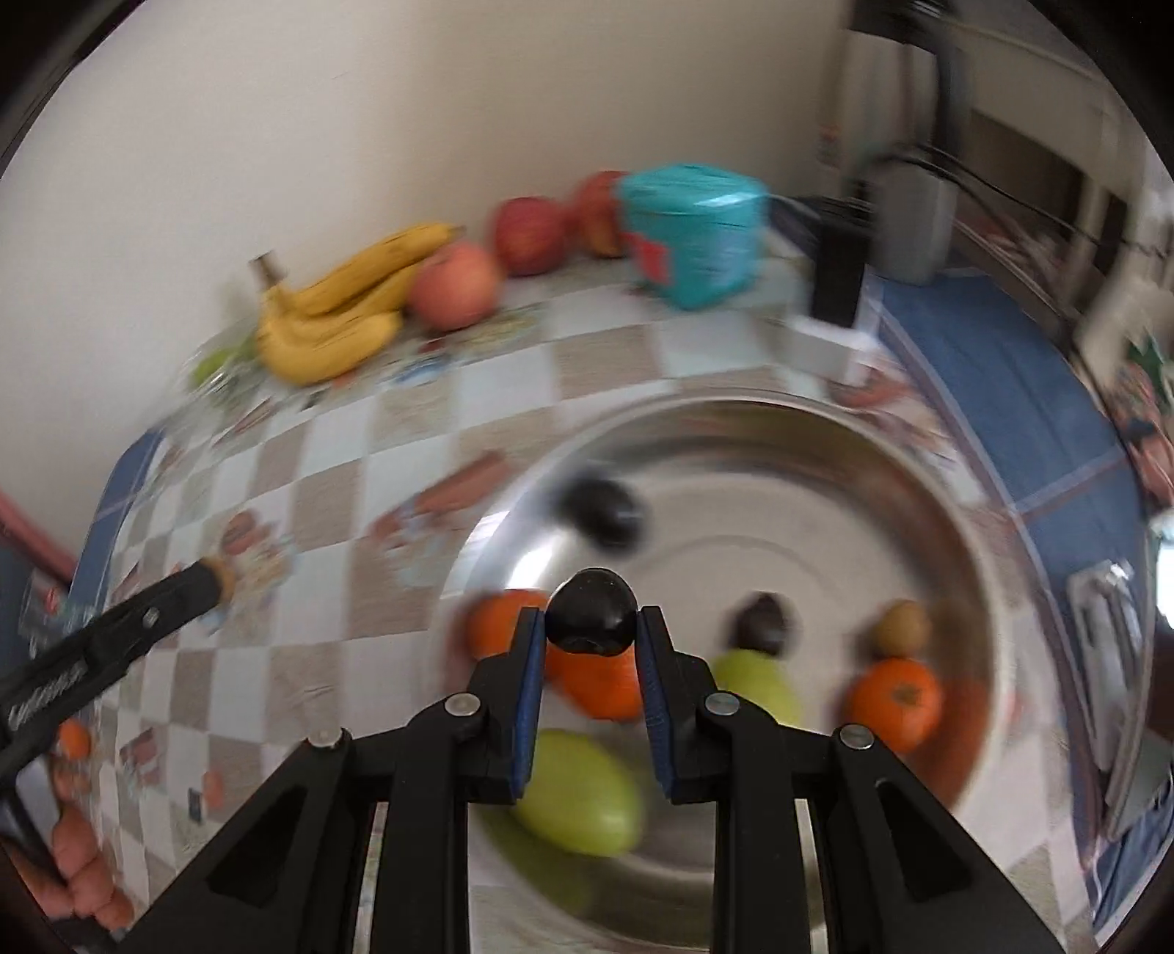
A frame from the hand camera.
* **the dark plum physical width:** 23 millimetres
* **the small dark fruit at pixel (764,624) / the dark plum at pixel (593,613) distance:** 77 millimetres
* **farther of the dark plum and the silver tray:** The silver tray
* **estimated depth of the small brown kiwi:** 137 millimetres
